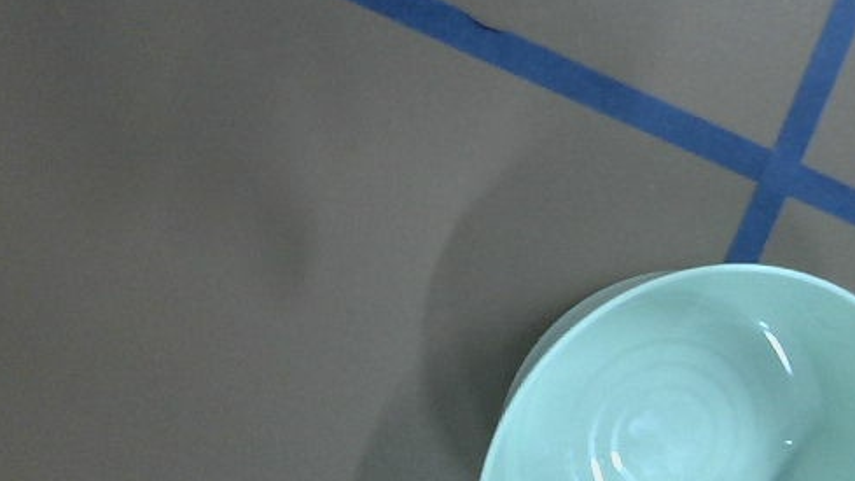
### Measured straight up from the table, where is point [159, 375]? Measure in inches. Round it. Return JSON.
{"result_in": 0}

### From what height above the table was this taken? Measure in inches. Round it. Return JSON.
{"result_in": 9}

